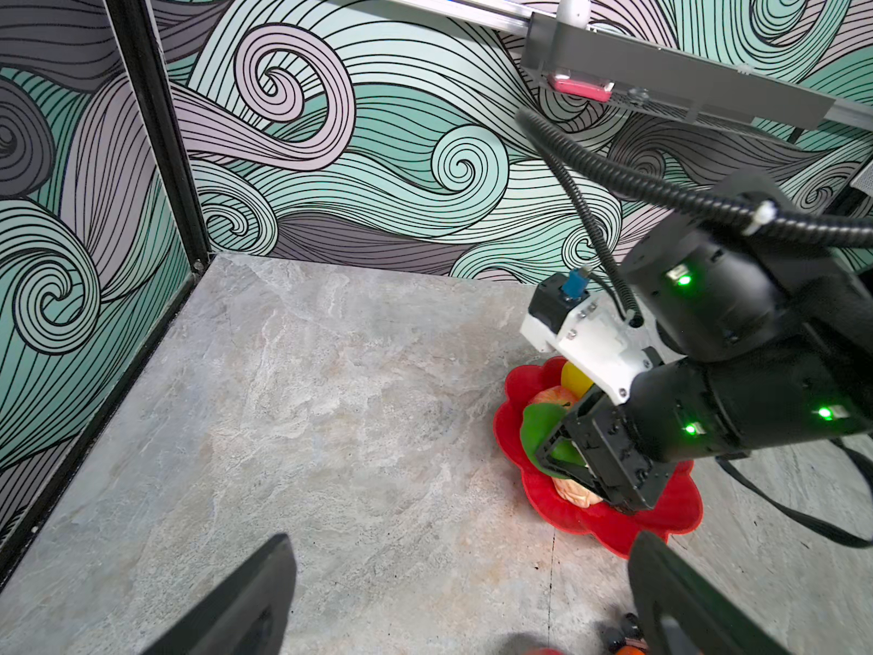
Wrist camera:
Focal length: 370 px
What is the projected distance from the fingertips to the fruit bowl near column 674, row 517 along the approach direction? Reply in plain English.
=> The fruit bowl near column 674, row 517 is 21.6 centimeters ahead.
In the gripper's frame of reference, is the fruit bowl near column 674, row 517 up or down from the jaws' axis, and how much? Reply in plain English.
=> Move 26.2 centimeters down.
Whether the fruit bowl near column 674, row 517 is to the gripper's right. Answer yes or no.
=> Yes
